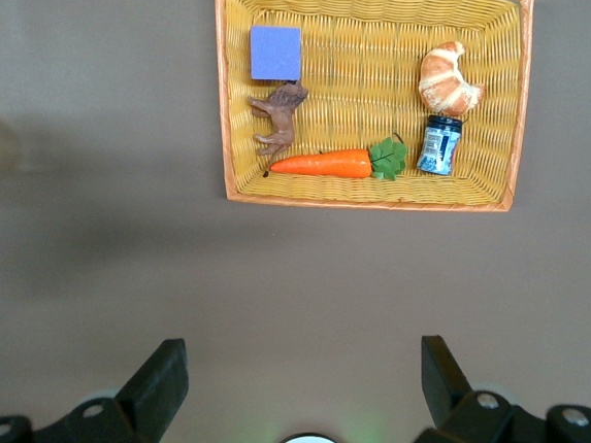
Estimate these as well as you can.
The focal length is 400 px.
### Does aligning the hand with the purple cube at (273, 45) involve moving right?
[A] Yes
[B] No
[B] No

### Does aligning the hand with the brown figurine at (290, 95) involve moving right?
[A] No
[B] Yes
[A] No

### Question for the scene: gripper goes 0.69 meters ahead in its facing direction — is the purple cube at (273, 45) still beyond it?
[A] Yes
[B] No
[B] No

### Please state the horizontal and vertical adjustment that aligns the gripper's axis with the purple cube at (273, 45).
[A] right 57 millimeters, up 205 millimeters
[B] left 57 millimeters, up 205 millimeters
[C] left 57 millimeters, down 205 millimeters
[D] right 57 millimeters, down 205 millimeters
[B] left 57 millimeters, up 205 millimeters

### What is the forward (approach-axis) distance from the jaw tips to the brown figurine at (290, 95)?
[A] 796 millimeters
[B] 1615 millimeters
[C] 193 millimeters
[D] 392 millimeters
[D] 392 millimeters

